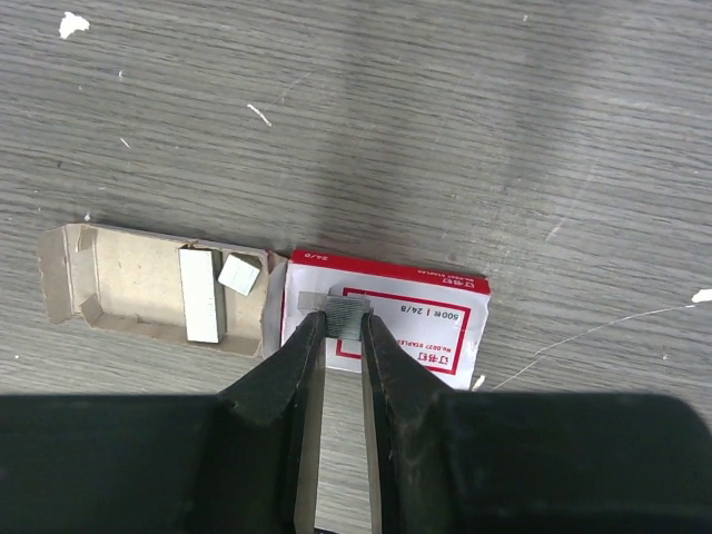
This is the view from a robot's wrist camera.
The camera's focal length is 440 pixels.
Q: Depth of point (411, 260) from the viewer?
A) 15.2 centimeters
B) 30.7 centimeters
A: A
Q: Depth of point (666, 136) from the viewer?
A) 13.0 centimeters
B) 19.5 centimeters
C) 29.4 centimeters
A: A
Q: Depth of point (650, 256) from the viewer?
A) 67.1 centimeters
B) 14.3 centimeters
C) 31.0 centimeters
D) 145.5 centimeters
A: B
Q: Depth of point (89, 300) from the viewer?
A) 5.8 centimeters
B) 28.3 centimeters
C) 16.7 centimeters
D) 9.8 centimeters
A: C
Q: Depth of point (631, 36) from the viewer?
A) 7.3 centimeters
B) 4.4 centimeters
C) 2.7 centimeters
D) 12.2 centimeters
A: D
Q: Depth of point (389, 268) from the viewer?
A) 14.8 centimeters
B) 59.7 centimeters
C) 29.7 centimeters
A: A
